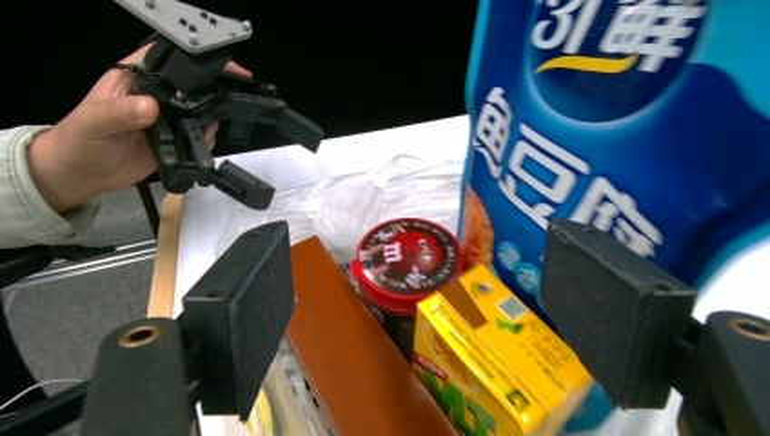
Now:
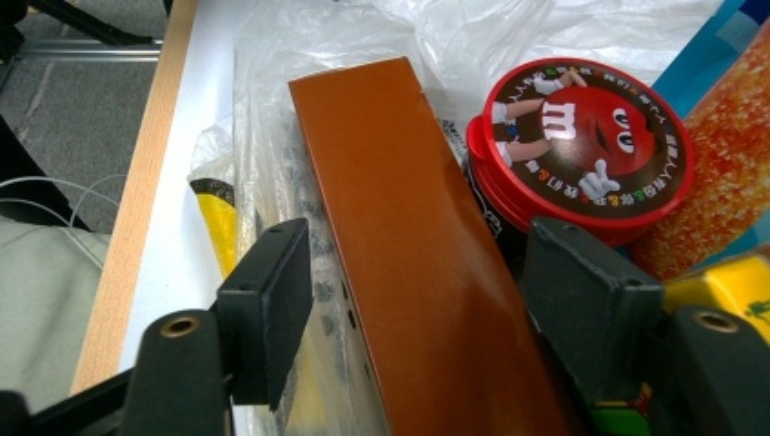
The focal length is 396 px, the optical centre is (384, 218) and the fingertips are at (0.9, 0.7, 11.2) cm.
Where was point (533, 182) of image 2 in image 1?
[384, 285]
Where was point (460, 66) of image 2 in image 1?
[346, 231]
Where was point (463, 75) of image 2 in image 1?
[349, 235]
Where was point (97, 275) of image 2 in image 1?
out of view
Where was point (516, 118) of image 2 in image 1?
[372, 256]
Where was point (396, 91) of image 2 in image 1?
[313, 255]
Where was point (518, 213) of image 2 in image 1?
[387, 304]
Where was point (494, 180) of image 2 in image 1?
[369, 290]
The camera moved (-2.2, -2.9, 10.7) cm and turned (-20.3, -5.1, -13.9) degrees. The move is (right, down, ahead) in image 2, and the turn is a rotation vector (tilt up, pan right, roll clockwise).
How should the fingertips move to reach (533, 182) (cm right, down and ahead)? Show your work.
Match in image 1: (384, 285)
Lens distortion: small
Corrected for the turn = (384, 285) rotated by (20.3, 5.1, 13.9) degrees = (420, 147)
Shift in x = 420 − 533 = -113 px
Pixels from centre = 420 − 384 = 36 px
Depth = (focal length × move right − pixels from centre × move ahead) ÷ shift = (396 × (-2.2) − 36 × 10.7) ÷ (-113) = (-871.2 − 385.2) ÷ (-113) = -1256.4 ÷ (-113) = 11.1 cm
Right of the camera = (x − centre x) × depth ÷ focal length = (533 − 384) × 11.1 ÷ 396 = 4.2 cm
Down from the camera = (y − centre y) × depth ÷ focal length = (182 − 218) × 11.1 ÷ 396 = -1.0 cm
From the fingertips = (right, down, depth) − fingertips = (4.2, -1.0, 11.1) − (0.9, 0.7, 11.2) = (3.3, -1.7, -0.1) cm
Between the fingers? maybe
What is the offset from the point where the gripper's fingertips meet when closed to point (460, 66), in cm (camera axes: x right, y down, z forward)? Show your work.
Match in image 1: (346, 231)
Lens distortion: small
Corrected for the turn = (346, 231) rotated by (20.3, 5.1, 13.9) degrees = (396, 82)
Shift in x = 396 − 460 = -64 px
Pixels from centre = 396 − 384 = 12 px
Depth = (focal length × move right − pixels from centre × move ahead) ÷ shift = (396 × (-2.2) − 12 × 10.7) ÷ (-64) = (-871.2 − 128.4) ÷ (-64) = -999.6 ÷ (-64) = 15.6 cm
Right of the camera = (x − centre x) × depth ÷ focal length = (460 − 384) × 15.6 ÷ 396 = 3.0 cm
Down from the camera = (y − centre y) × depth ÷ focal length = (66 − 218) × 15.6 ÷ 396 = -6.0 cm
From the fingertips = (right, down, depth) − fingertips = (3.0, -6.0, 15.6) − (0.9, 0.7, 11.2) = (2.1, -6.7, 4.4) cm
Between the fingers? no
